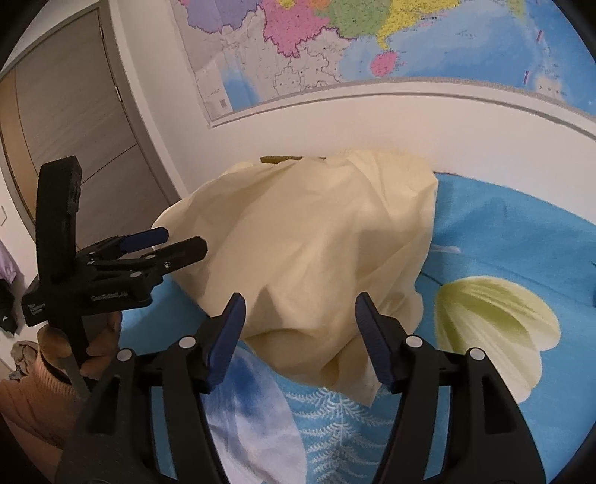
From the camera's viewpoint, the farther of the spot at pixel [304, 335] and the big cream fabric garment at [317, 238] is the big cream fabric garment at [317, 238].
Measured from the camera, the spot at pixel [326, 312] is 13.2 centimeters away.
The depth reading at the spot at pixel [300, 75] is 28.6 centimeters.
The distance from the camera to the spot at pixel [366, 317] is 9.7 centimeters.
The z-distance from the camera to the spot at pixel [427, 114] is 20.3 centimeters.
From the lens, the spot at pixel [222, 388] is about 16.1 centimeters away.
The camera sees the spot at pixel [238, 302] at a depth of 10.3 centimeters.
